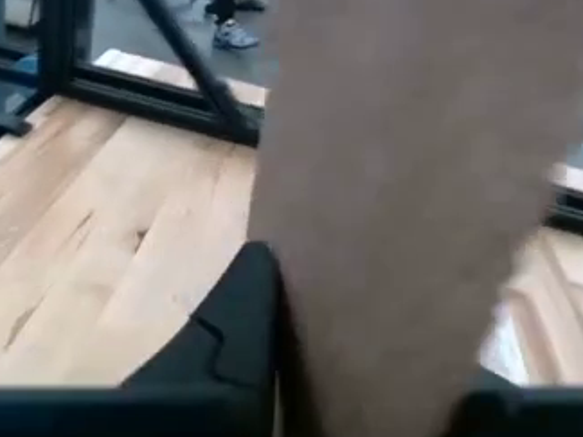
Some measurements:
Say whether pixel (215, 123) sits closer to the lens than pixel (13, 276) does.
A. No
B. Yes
A
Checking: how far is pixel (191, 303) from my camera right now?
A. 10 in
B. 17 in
B
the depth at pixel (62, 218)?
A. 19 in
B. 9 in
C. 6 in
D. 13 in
A
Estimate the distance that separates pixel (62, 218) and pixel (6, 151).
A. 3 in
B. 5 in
B
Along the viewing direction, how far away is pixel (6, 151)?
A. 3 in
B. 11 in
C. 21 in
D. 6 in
C
